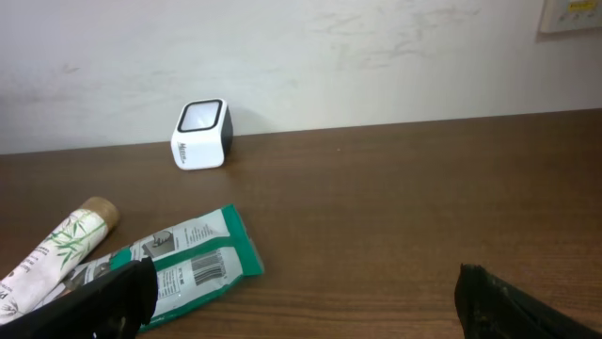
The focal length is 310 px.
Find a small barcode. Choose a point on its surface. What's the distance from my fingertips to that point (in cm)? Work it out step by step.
Where the fingertips would meet: pixel (297, 280), depth ≈ 9.5 cm
Small barcode: pixel (208, 263), depth ≈ 31.7 cm
Forward = object depth - fingertip depth = 31.7 - 9.5 = 22.2 cm
Right of the fingertips ≈ -9.3 cm
Down from the fingertips ≈ 6.4 cm
Distance = √(forward² + right² + down²) = √(22.2² + (-9.3)² + 6.4²) = 24.9 cm
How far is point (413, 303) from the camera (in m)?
0.265
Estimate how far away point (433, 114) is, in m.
0.584
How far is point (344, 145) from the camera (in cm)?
54.5
